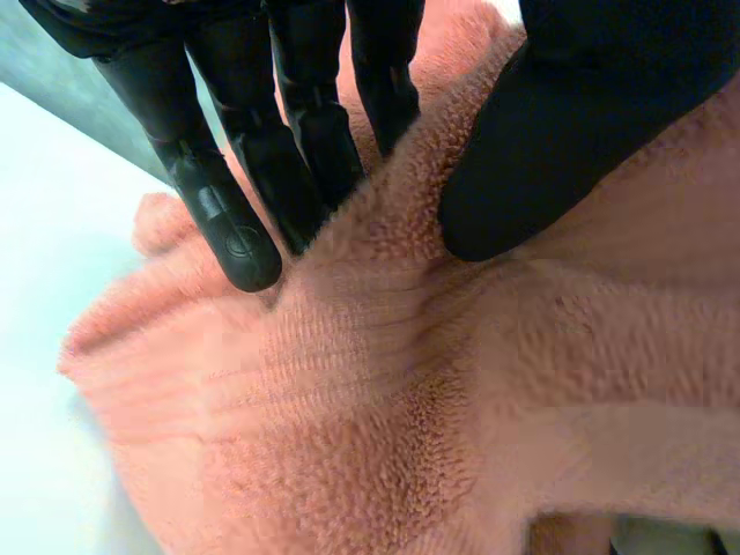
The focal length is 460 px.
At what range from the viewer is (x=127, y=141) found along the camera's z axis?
46.4cm

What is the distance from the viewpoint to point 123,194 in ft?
1.31

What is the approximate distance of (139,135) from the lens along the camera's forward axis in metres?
0.47

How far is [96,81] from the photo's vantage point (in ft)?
1.42

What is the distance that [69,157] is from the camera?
389 millimetres

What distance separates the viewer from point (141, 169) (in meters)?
0.47

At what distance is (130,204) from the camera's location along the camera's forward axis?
1.300ft

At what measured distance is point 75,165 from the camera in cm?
38.5

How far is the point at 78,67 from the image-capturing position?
0.42 m
